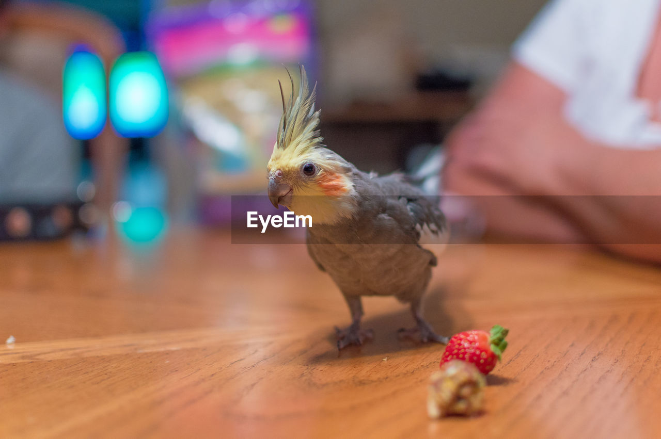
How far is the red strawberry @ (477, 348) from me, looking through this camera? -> 0.331 metres.
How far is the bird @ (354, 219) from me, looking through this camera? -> 0.353 metres.
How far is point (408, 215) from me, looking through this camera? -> 0.377 metres.
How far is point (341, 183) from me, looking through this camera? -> 0.348 metres.
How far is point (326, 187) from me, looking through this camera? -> 0.345 metres.
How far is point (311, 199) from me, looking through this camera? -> 0.347 metres.
